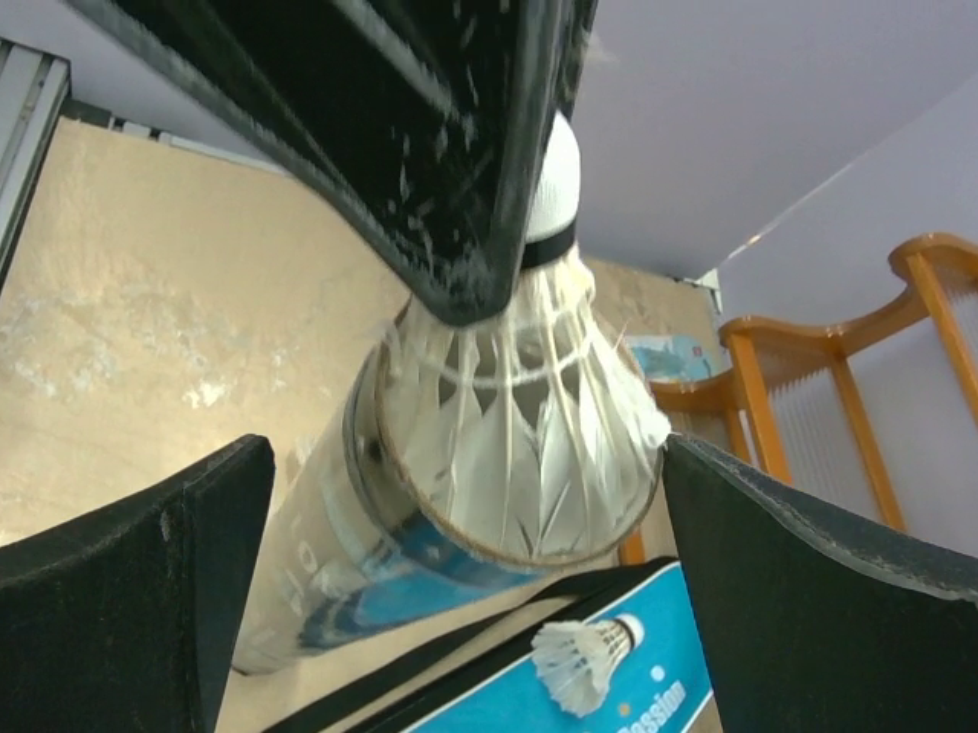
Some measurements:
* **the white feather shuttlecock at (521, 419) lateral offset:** Right: 0.4 in
